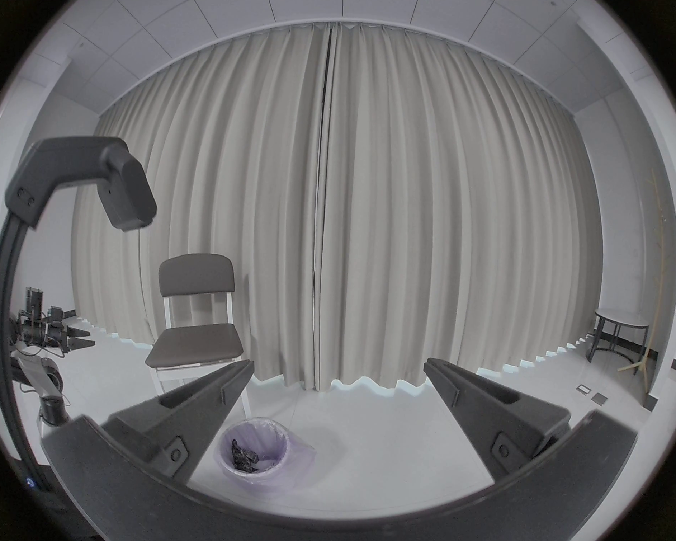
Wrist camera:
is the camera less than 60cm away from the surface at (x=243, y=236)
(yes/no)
No.
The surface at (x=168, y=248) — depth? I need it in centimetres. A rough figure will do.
Approximately 100cm.
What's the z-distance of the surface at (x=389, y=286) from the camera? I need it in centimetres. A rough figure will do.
Approximately 95cm.
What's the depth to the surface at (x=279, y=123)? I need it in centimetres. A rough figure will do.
Approximately 91cm.
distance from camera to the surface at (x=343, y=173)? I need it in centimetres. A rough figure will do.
Approximately 92cm.
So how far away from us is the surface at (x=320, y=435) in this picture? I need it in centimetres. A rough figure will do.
Approximately 67cm.
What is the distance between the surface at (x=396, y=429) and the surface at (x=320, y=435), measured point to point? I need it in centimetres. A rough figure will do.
Approximately 36cm.
